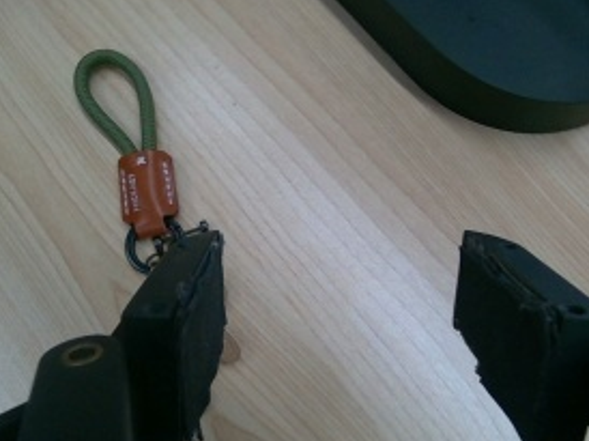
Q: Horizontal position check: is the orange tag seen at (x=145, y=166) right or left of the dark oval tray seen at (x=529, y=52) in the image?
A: left
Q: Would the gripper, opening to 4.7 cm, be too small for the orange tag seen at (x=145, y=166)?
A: no
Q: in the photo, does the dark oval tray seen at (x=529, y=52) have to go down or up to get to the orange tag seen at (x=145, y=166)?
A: down
